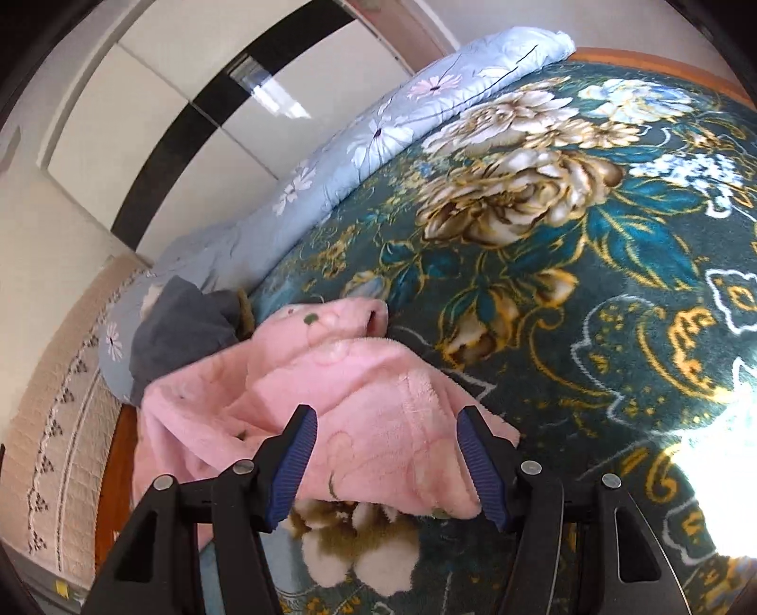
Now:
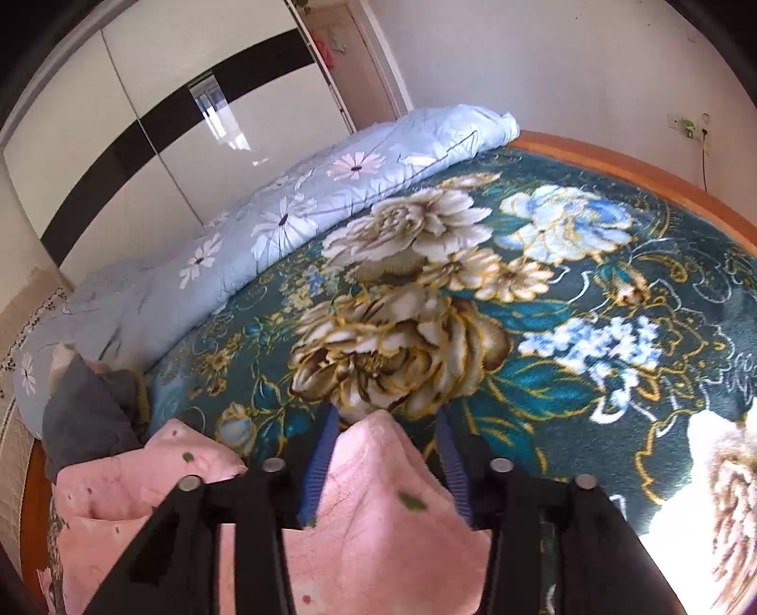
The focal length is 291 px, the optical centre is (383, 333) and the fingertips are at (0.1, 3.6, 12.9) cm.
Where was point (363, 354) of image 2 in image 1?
[493, 195]
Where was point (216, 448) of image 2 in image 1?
[347, 298]
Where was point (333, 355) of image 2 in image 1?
[462, 203]
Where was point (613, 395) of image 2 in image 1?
[717, 199]
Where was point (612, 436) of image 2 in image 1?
[729, 228]
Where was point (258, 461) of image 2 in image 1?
[396, 304]
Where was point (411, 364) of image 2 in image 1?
[542, 191]
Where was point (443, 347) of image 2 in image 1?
[566, 177]
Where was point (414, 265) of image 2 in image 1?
[517, 137]
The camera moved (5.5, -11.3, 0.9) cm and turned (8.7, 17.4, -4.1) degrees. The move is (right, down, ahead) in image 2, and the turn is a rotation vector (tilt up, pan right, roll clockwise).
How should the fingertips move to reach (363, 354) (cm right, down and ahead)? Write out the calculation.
Same point in image 1: (493, 195)
Lens distortion: too large to triangulate
Depth ≈ 29.0 cm
Right of the camera = (x - centre x) * depth / focal length = (363 - 383) * 29.0 / 291 = -2.0 cm
Down from the camera = (y - centre y) * depth / focal length = (354 - 333) * 29.0 / 291 = 2.1 cm
Offset = (right, down, depth) - fingertips = (-2.0, 2.1, 29.0) - (0.1, 3.6, 12.9) = (-2.1, -1.5, 16.1) cm
If I closed now, would that point be between the fingertips? no
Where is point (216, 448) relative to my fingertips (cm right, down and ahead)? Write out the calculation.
Same point in image 1: (347, 298)
Lens distortion: too large to triangulate
Depth ≈ 24.0 cm
Right of the camera ≈ -16.8 cm
Down from the camera ≈ 11.5 cm
Offset = (right, down, depth) - fingertips = (-16.8, 11.5, 24.0) - (0.1, 3.6, 12.9) = (-16.9, 7.9, 11.1) cm
If I closed now, would that point be between the fingertips? no
